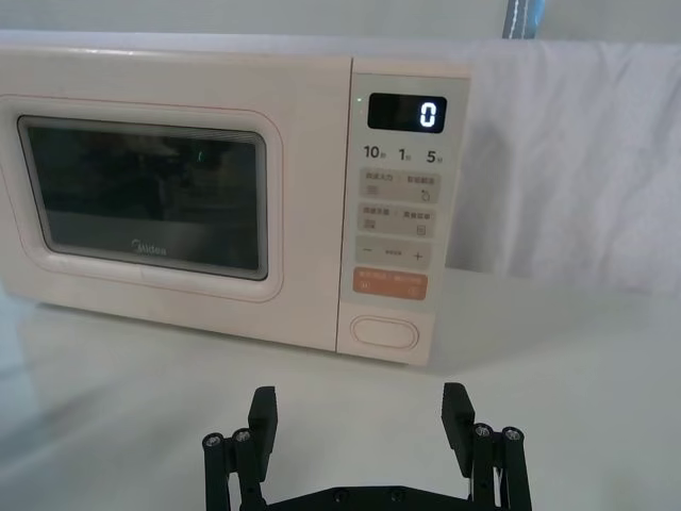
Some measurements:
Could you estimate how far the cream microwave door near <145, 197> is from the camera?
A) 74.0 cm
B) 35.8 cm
B) 35.8 cm
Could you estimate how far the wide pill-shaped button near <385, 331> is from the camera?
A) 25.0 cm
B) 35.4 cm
B) 35.4 cm
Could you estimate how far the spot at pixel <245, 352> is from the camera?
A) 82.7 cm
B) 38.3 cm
B) 38.3 cm
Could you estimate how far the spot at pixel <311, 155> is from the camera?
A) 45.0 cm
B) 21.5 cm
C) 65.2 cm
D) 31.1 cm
D) 31.1 cm
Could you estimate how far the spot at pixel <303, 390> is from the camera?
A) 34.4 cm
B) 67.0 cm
A) 34.4 cm
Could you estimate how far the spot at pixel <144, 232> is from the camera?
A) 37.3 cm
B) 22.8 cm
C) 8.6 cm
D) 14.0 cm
A) 37.3 cm
